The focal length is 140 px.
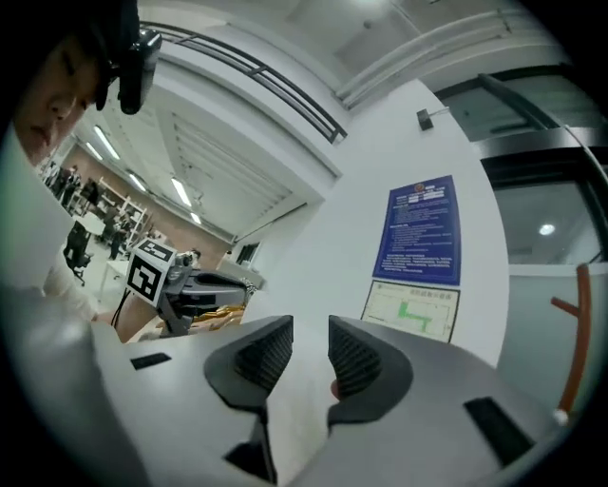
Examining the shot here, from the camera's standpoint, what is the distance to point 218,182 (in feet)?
6.885

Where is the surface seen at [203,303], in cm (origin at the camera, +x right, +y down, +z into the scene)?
(-16.6, 9.2, 18.9)

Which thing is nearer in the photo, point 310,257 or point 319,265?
point 319,265

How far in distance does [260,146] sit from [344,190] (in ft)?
2.326

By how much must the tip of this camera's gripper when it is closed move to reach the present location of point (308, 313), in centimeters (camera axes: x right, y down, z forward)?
(0.6, 29.3, 59.1)

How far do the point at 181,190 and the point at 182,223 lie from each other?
11.058 ft

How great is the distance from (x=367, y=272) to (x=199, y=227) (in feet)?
20.367

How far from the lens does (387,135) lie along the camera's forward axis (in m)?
0.928

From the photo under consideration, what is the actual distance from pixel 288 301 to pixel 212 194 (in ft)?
9.506

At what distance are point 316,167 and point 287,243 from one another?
76.3 centimetres

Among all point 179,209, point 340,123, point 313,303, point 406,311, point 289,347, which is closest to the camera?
point 289,347

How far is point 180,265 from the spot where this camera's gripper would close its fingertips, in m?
0.236

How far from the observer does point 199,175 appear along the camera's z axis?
6.755 ft

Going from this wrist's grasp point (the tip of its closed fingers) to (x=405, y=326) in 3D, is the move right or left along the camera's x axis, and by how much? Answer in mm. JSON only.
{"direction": "right", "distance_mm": 296}

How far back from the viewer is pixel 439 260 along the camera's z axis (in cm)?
35.5

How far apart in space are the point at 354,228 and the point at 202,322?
74.0 cm

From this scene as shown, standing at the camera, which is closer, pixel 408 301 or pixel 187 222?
pixel 408 301

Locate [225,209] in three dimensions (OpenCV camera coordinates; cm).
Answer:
(-200.8, -88.2, 314.8)

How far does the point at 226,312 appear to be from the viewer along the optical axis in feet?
1.073

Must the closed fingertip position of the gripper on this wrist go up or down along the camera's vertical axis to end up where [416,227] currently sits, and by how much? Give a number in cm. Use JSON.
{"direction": "up", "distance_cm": 12.2}

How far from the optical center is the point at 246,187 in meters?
2.019

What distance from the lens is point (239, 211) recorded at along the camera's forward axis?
2972 mm

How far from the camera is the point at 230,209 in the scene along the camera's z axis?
119.26 inches

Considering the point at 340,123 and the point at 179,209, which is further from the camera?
the point at 179,209

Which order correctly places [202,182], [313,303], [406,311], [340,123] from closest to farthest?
[406,311], [313,303], [340,123], [202,182]

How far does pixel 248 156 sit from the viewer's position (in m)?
1.046

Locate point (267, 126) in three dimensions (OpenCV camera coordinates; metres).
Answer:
(-0.326, -0.956, 0.925)
